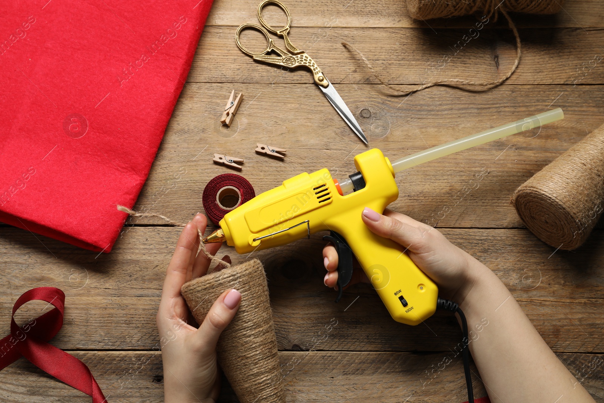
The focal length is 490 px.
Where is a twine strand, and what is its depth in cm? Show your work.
Pixel: (449, 81)
Edge pixels: (376, 77), (519, 61)
Span in the image = sqrt((519 - 376)^2 + (77 - 61)^2) = 144 px
Physical span: about 13.9 cm
Depth = focal length * physical span / span in the image = 490 * 13.9 / 144 = 47.3 cm
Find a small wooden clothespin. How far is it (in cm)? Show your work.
Pixel: (231, 108)
Edge pixels: (225, 124), (240, 92)
Span in the image = sqrt((240 - 225)^2 + (124 - 92)^2) = 35 px
Physical span: about 3.2 cm
Depth = focal length * physical span / span in the image = 490 * 3.2 / 35 = 44.8 cm
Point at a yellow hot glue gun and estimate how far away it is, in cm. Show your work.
Pixel: (346, 221)
Edge pixels: (204, 241), (561, 118)
Span in the image = sqrt((561 - 204)^2 + (241 - 118)^2) = 378 px
Physical span: about 30.2 cm
Depth = focal length * physical span / span in the image = 490 * 30.2 / 378 = 39.1 cm
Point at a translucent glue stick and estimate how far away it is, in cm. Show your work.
Pixel: (468, 142)
Edge pixels: (339, 184), (562, 113)
Span in the image = sqrt((562 - 339)^2 + (184 - 113)^2) = 234 px
Physical span: about 20.1 cm
Depth = focal length * physical span / span in the image = 490 * 20.1 / 234 = 42.1 cm
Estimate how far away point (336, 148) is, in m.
0.458
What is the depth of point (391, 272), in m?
0.388
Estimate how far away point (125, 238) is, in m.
0.448
